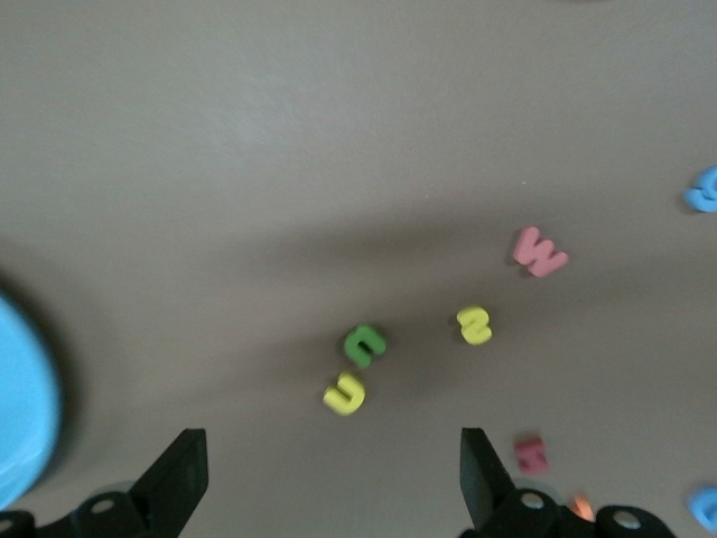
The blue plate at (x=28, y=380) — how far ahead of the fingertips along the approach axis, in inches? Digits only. 4.5
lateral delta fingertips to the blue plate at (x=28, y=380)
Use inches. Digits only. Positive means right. -8.1
